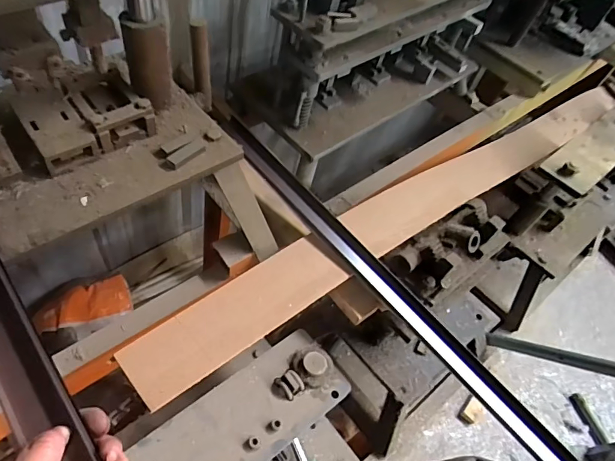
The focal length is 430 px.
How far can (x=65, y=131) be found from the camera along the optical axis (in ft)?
1.525

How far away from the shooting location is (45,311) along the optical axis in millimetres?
1015

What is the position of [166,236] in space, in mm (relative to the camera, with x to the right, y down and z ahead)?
(-449, 19, 1312)

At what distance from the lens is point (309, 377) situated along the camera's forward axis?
0.644m

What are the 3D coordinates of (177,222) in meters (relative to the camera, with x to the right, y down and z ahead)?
(-0.413, -0.024, 1.315)

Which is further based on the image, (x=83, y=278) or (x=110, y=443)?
(x=83, y=278)

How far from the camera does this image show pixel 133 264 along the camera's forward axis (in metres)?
1.263

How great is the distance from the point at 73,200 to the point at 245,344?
27.7 centimetres

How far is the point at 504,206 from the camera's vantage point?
4.027 feet

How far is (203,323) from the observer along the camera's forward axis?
22.13 inches

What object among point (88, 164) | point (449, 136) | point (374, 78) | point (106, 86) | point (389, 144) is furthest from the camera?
point (389, 144)

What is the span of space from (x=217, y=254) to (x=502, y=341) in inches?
32.36

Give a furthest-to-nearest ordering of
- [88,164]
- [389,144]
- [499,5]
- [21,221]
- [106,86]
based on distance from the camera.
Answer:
1. [389,144]
2. [499,5]
3. [106,86]
4. [88,164]
5. [21,221]

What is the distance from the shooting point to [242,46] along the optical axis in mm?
1010

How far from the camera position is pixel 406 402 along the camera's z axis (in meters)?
0.926

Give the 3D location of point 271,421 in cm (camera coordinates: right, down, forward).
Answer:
(-5.3, 26.5, 60.2)

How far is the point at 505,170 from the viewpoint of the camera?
3.573ft

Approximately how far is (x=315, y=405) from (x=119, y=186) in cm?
41.1

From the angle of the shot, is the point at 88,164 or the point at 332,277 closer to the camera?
the point at 88,164

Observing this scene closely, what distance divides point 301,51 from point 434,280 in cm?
44.3

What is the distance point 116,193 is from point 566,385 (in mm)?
1733

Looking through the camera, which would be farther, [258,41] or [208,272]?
[258,41]

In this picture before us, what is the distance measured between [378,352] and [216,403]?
1.466 feet
